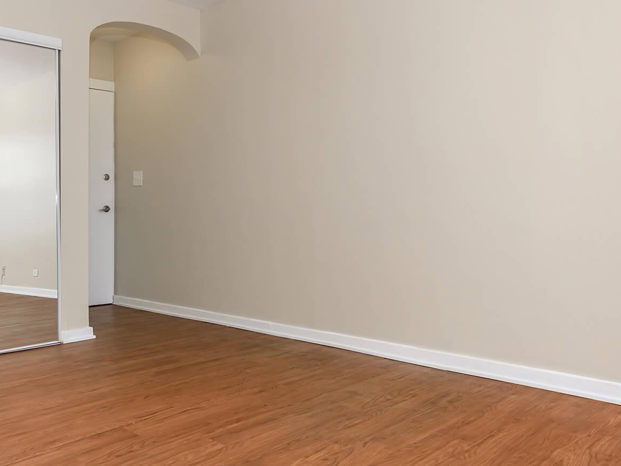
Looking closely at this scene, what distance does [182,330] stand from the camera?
15.8 feet

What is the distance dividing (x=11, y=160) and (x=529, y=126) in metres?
3.31

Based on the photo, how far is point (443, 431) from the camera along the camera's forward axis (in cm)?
276

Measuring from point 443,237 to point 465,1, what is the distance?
143cm

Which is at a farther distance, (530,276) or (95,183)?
(95,183)

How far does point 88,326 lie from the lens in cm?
438

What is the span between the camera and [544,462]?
8.12 ft

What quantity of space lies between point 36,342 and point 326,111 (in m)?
2.73

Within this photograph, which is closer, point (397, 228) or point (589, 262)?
point (589, 262)

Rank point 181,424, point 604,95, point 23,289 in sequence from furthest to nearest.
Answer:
point 23,289 → point 604,95 → point 181,424

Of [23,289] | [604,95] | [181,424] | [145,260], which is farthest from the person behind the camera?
[145,260]

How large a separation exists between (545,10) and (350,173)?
59.1 inches

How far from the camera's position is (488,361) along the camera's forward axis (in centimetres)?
371

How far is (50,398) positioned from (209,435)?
3.27ft

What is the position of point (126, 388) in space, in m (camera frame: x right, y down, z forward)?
(-1.04, 0.87, 3.15)

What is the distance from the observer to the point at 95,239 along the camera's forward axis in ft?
19.1

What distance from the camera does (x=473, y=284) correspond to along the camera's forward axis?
377cm

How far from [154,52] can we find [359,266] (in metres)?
3.07

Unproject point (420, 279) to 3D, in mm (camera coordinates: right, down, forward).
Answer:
(678, 301, 3977)

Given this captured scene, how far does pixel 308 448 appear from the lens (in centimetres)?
245

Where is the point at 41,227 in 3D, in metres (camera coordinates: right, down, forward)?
(-1.98, -0.04, 4.06)

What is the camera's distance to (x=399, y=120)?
407 centimetres
